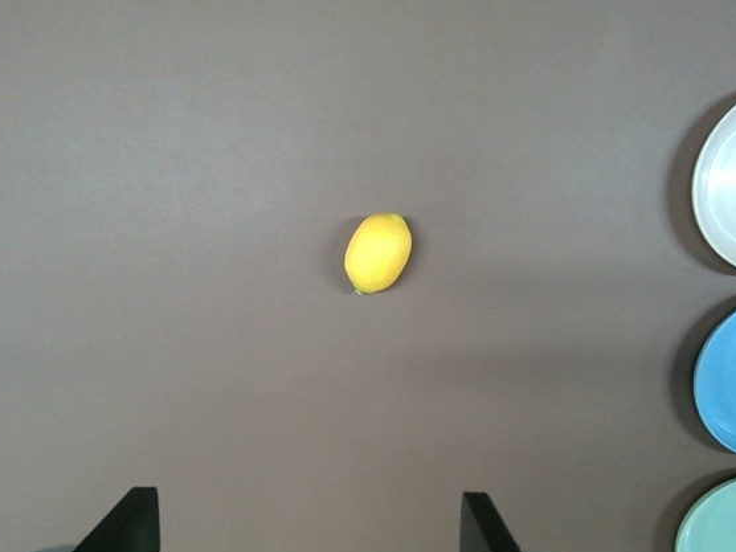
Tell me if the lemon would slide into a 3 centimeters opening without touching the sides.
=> nope
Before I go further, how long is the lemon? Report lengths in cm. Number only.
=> 9.1
